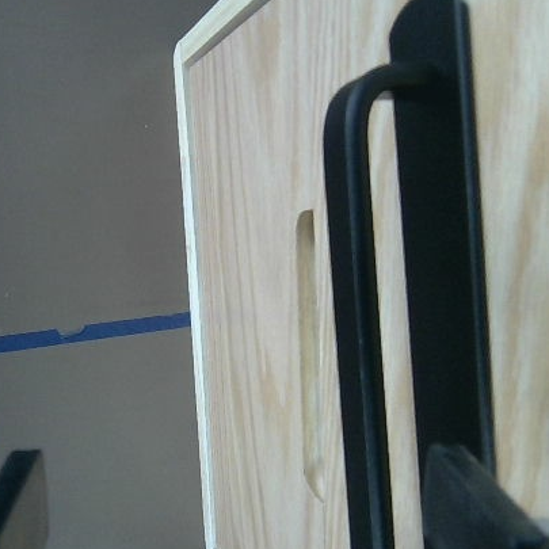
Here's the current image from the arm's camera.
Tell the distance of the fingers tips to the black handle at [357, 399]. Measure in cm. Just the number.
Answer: 4.0
